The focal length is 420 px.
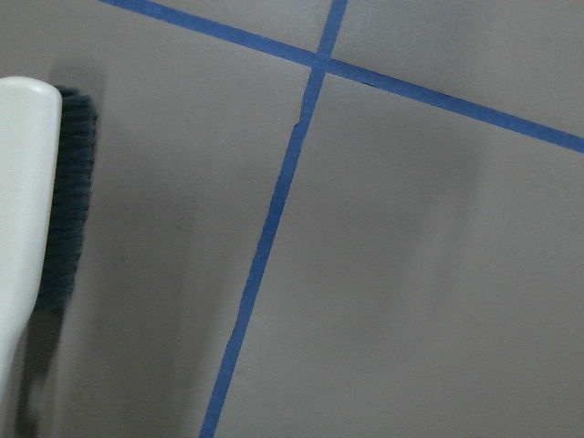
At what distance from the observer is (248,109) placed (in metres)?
0.295

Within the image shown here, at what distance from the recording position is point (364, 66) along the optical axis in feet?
0.969

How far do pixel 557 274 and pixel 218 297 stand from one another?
0.245 meters

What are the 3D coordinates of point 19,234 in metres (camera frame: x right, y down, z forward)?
(-0.167, 0.010, 0.258)

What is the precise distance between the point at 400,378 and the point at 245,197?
6.74 inches

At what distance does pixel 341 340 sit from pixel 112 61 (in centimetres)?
25.4

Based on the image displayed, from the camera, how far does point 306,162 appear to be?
11.71 inches

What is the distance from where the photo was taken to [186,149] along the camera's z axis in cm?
29.5

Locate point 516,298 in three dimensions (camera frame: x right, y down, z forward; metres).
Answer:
(0.161, 0.059, 0.304)

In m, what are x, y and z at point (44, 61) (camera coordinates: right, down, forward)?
(-0.172, -0.108, 0.291)

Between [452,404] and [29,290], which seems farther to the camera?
[452,404]

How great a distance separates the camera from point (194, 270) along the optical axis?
0.299 metres

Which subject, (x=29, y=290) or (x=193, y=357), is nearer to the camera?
(x=29, y=290)

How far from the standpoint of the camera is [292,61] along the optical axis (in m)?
0.294

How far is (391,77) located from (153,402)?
28.6cm

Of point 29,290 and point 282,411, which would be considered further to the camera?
point 282,411

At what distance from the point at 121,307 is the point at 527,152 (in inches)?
12.15

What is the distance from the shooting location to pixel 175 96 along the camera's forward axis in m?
0.294

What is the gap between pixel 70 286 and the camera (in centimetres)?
29.6

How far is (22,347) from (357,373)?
0.785 feet

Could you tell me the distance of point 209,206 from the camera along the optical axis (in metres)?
0.297
